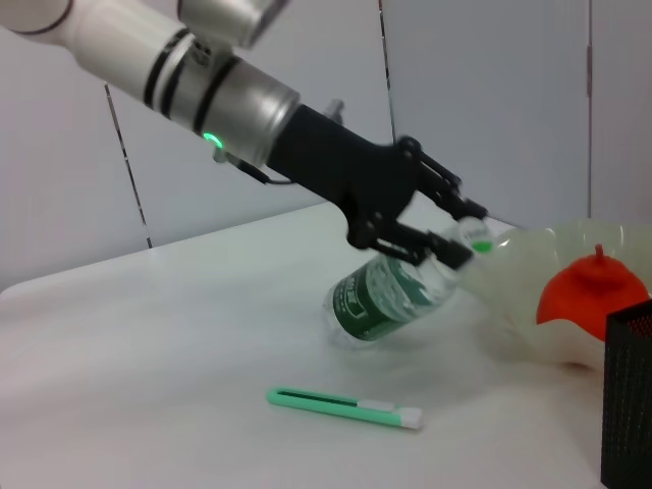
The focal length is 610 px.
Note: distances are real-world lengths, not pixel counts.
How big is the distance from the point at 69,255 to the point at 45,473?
46.4 centimetres

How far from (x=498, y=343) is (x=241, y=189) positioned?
51.2 centimetres

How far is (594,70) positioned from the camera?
586 millimetres

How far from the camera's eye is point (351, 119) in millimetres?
947

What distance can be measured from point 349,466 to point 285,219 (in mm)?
549

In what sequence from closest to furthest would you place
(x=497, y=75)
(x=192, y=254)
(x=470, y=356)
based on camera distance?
(x=470, y=356)
(x=497, y=75)
(x=192, y=254)

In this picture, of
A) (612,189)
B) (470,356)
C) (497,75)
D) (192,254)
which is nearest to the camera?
(470,356)

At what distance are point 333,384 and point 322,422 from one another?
4.8 centimetres

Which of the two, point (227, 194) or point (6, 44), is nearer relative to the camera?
point (6, 44)

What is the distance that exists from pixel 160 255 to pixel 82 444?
0.404 meters

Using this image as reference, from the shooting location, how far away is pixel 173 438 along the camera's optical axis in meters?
0.460

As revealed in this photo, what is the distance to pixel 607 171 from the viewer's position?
0.606 meters

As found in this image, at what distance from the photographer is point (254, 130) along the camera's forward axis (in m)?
0.374

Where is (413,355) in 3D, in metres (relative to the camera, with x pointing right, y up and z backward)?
(0.068, -0.092, -0.521)

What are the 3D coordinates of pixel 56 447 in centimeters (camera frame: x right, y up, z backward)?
(-20.9, -15.2, -47.1)

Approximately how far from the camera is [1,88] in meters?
0.763

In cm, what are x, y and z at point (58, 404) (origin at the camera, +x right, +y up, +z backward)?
(-23.2, -13.4, -52.7)

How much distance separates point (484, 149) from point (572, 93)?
0.167m

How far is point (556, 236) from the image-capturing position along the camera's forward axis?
1.921ft

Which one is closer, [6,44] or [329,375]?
[329,375]

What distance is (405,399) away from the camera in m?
0.464

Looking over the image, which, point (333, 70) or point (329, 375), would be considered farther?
point (333, 70)

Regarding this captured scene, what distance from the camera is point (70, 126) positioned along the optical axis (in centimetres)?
80.7
